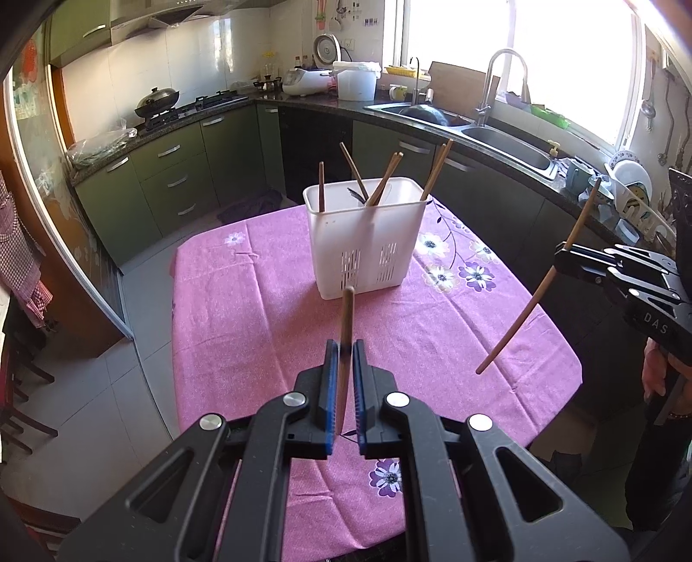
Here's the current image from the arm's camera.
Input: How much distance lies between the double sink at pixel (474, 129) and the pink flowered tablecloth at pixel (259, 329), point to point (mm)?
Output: 1113 millimeters
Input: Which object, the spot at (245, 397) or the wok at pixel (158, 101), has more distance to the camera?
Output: the wok at pixel (158, 101)
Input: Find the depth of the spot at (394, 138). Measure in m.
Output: 0.889 meters
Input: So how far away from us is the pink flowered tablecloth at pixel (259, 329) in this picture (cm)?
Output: 35.8 centimeters
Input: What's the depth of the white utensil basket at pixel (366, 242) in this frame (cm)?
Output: 32.0 centimeters
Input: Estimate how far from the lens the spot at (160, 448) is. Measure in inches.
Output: 29.7 inches
